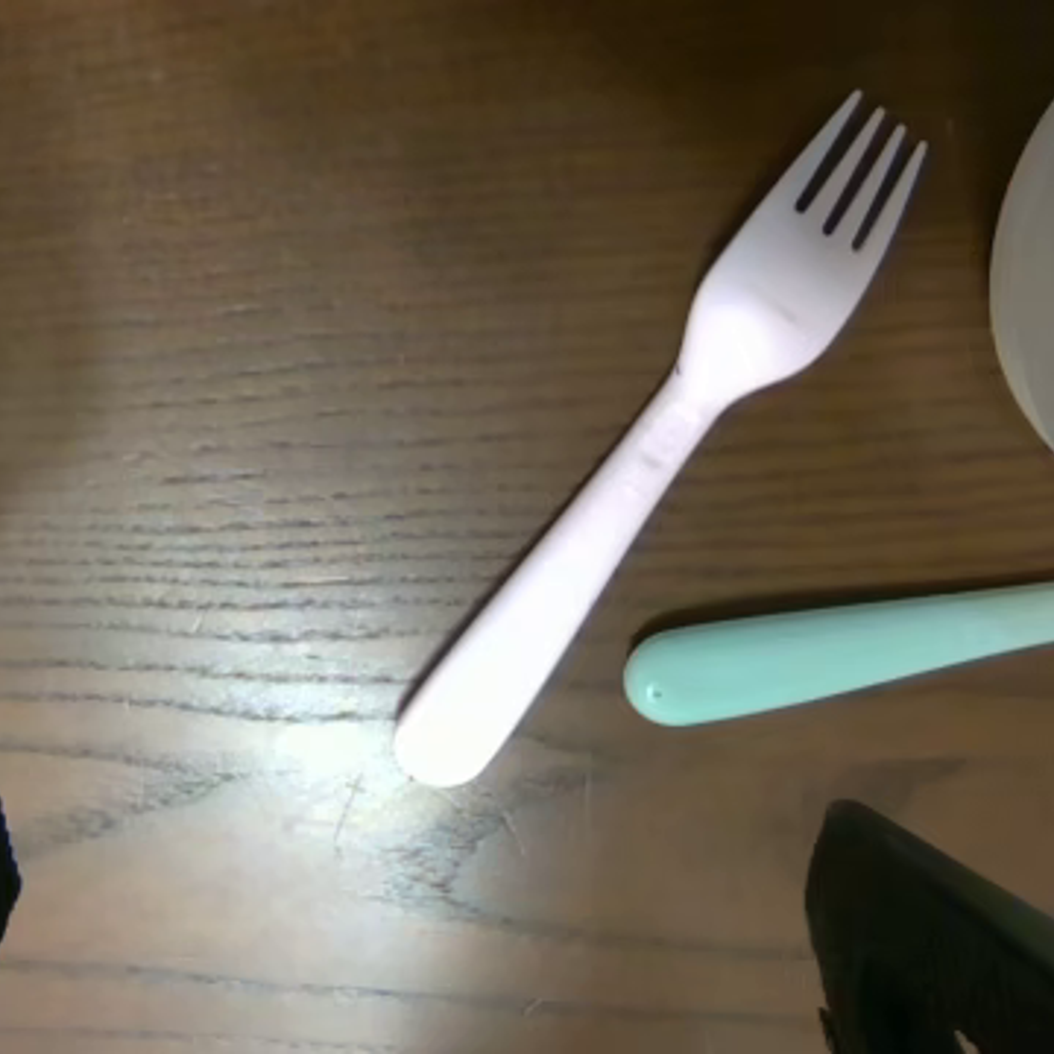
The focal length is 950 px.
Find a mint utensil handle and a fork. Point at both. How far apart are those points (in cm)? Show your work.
Mint utensil handle: pixel (718, 671), depth ≈ 20.0 cm
Fork: pixel (791, 276), depth ≈ 16.8 cm
Difference in the image plane ≈ 7.5 cm
Depth difference = 20.0 - 16.8 = 3.2 cm
Distance = √(difference in the image plane² + depth difference²) = √(7.5² + 3.2²) = 8.2 cm
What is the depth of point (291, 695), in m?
0.21
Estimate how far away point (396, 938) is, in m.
0.23
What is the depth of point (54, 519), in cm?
20.4
